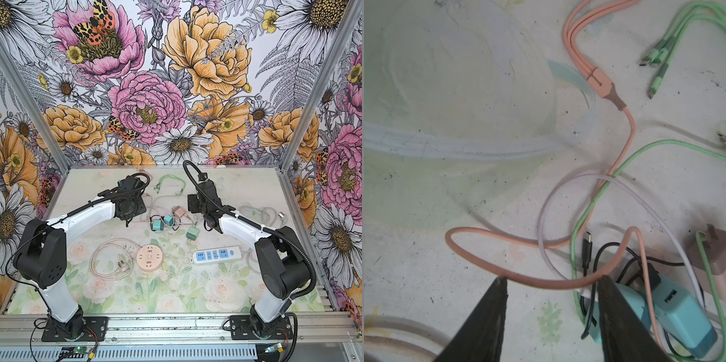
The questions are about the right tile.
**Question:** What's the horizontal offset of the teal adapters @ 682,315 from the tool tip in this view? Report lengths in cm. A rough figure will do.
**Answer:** Right by 10 cm

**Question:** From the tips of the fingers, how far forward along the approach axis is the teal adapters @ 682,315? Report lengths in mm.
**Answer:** Approx. 32 mm

